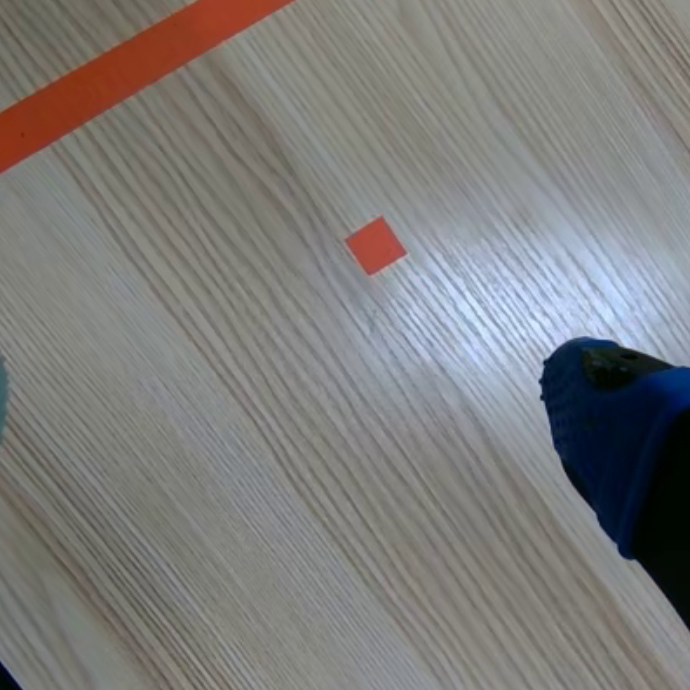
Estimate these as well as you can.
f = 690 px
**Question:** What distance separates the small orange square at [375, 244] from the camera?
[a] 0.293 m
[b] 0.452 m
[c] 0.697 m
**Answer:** [a]

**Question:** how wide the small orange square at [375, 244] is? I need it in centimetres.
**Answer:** 2.1 cm

